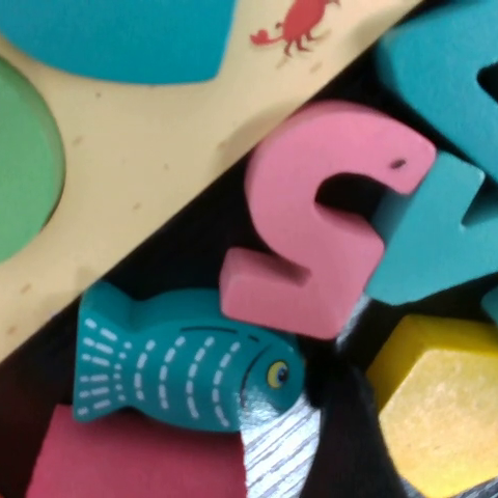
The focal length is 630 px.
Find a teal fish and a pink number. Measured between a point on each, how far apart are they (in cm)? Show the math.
Teal fish: at (187, 367), depth ≈ 10.6 cm
Pink number: at (322, 222), depth ≈ 9.9 cm
Gap in the image plane ≈ 3.3 cm
Depth gap = 10.6 − 9.9 = 0.7 cm
Straight-line distance = √(gap in the image plane² + depth gap²) = √(3.3² + 0.7²) = 3.4 cm
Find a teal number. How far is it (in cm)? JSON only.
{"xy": [492, 155], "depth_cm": 9.7}
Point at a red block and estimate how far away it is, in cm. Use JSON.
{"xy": [130, 463], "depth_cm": 11.0}
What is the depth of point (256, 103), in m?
0.095
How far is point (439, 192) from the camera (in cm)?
9.8
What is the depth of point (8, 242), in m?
0.096
